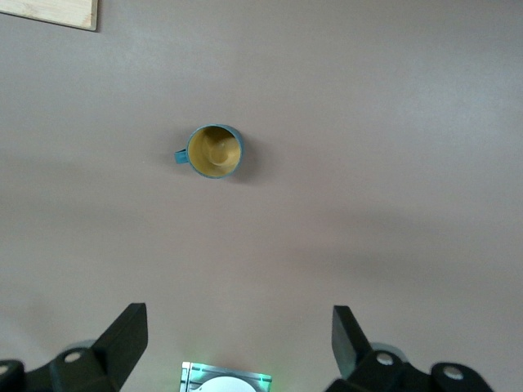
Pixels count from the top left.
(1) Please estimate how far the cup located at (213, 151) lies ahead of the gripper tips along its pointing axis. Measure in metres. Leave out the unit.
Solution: 0.416
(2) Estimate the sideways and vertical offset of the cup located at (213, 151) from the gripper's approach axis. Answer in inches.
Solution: left 2.9, up 3.7
